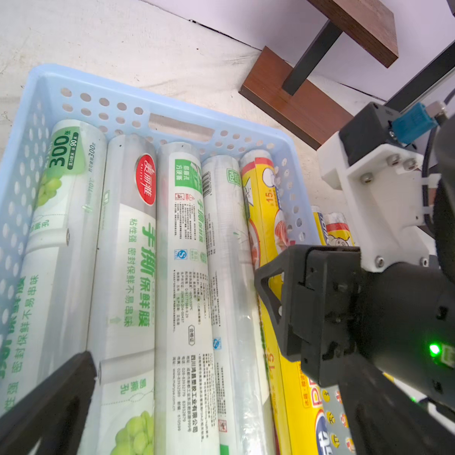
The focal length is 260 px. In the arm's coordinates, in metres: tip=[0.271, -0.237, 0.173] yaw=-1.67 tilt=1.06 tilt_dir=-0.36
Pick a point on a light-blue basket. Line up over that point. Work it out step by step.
Light-blue basket: pixel (138, 99)
Going straight down, the gripper lands at: (154, 377)
Gap right in the image ≈ -0.052 m
Gap up in the image ≈ 0.205 m
Image right, in the arm's axes = (cos(yaw), sin(yaw)) = (cos(-1.67), sin(-1.67)) = (-0.099, -0.995)
Image up, in the arm's axes = (-sin(yaw), cos(yaw)) = (0.995, -0.099)
Move = gap right × image right + gap up × image up = -0.052 × (-0.099, -0.995) + 0.205 × (0.995, -0.099) = (0.209, 0.031) m
Goal = tip + move = (0.271, -0.237) + (0.209, 0.031) = (0.480, -0.206) m
Length of the move = √(0.209² + 0.031²) = 0.211 m
Already lined up (within 0.02 m)? 0.211 ≥ 0.02, so no
